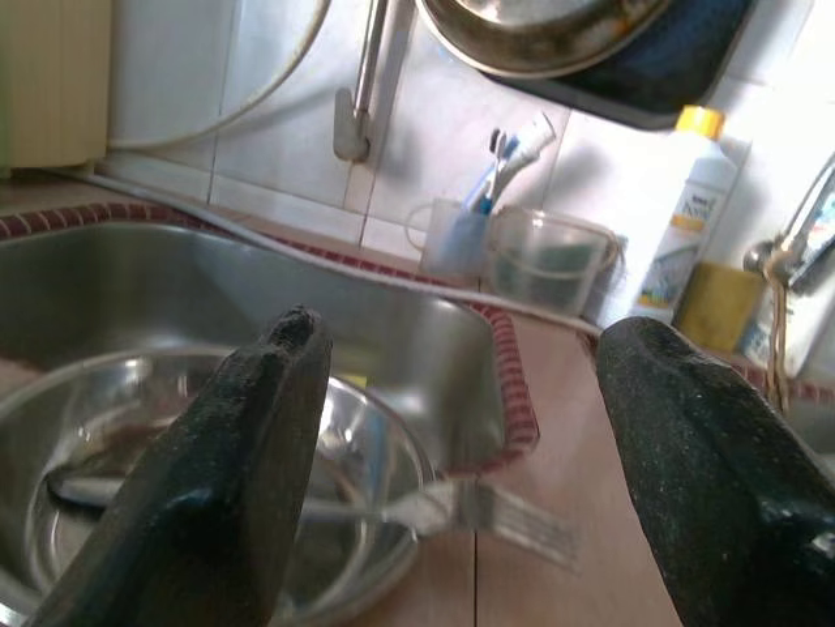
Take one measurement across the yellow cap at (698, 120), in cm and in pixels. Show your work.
Physical size ≈ 3.8 cm
Edge pixels: (680, 116), (721, 126)
Size in the image = √((721 - 680)² + (126 - 116)²) = 42 px
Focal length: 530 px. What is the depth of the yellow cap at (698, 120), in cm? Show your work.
Depth = focal length · physical size / size in the image = 530 · 3.8 / 42 = 48.0 cm
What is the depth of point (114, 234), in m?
0.506
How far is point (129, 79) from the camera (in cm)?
59.3
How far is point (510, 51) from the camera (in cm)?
50.9
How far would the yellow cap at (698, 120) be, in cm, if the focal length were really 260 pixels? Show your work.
Depth = focal length · physical size / size in the image = 260 · 3.8 / 42 = 23.5 cm
